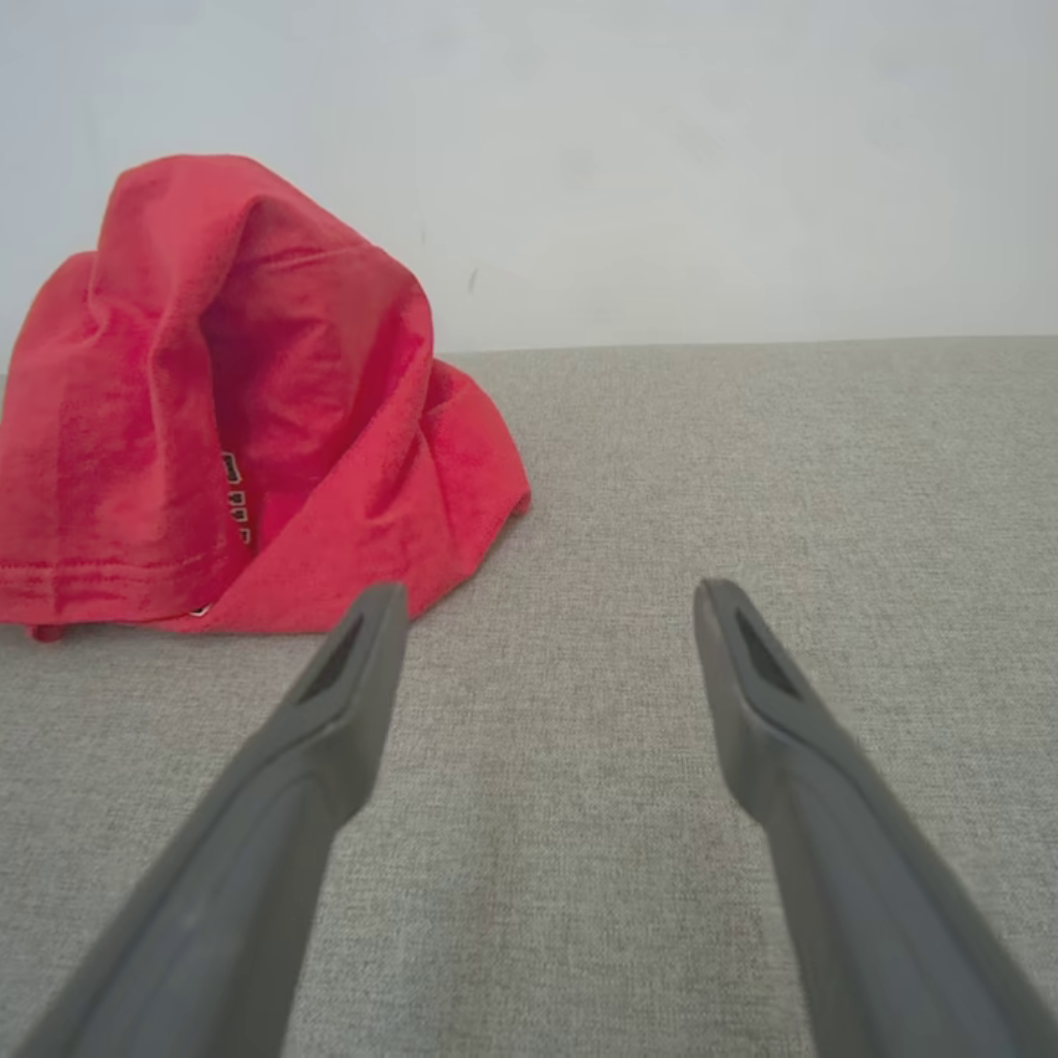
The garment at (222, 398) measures 15.7 cm across.
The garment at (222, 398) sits 21.7 cm from the camera.
